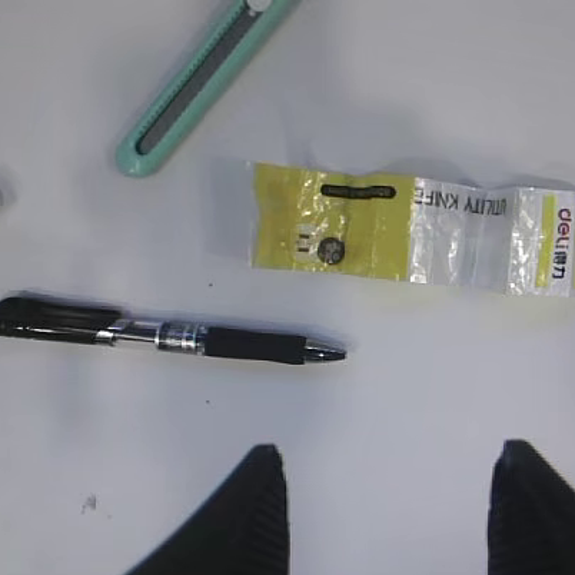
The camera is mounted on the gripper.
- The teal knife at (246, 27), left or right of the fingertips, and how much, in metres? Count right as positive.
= -0.046
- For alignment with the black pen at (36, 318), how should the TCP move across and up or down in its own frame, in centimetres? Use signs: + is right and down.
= (-13.0, 3.9)
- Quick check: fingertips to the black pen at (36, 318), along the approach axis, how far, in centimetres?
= 15.0
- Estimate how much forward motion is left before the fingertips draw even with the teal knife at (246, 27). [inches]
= 7.1
